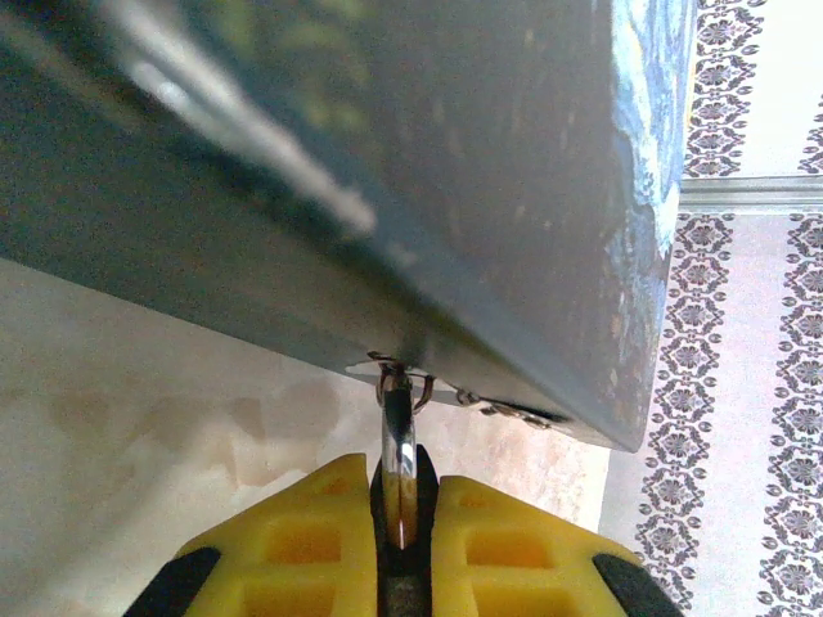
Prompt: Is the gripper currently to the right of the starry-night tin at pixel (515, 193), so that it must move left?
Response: No.

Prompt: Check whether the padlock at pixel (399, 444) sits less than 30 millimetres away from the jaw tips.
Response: Yes.

